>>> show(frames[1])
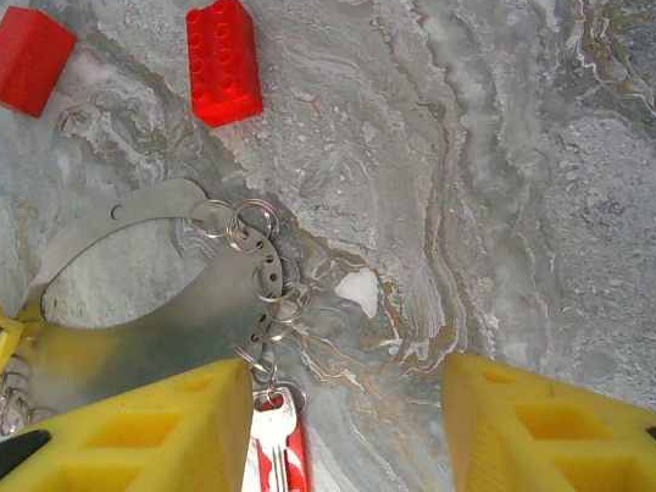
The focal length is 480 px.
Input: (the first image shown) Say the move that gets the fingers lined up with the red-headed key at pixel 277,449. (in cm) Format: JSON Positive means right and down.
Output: {"right_cm": -2.8, "down_cm": 11.0}
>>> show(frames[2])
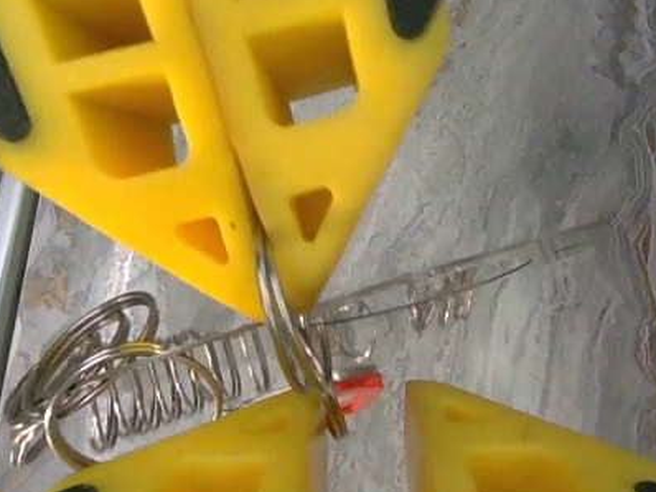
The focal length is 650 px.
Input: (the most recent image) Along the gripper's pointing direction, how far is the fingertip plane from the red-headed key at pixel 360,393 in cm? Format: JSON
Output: {"result_cm": 11.3}
